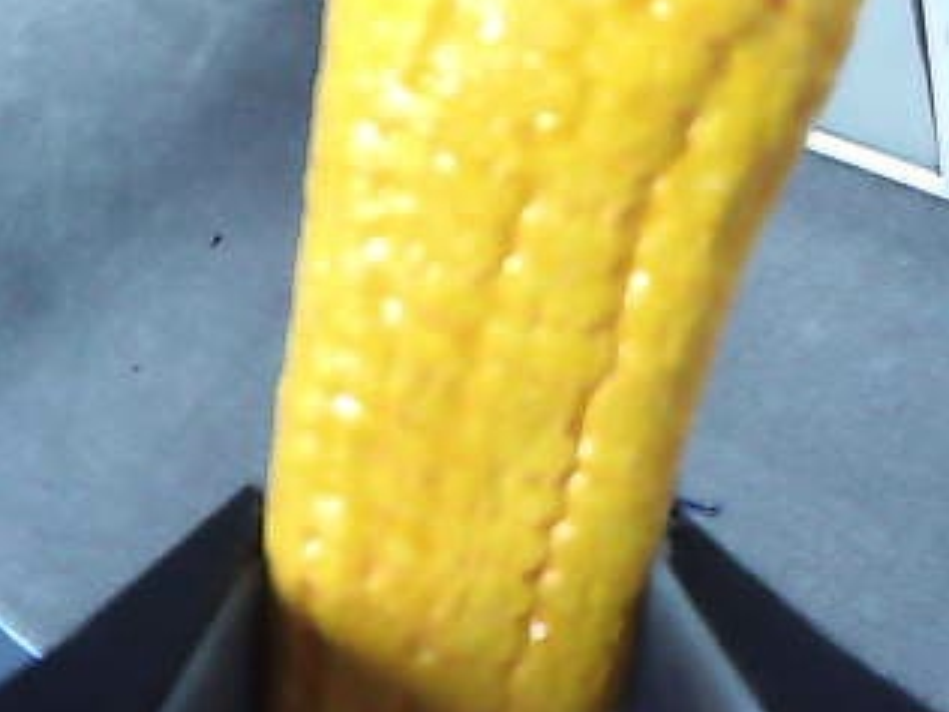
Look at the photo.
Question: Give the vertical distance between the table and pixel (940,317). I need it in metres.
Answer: 0.000 m

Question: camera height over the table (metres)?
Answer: 0.399 m

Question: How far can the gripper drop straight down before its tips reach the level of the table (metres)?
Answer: 0.278 m

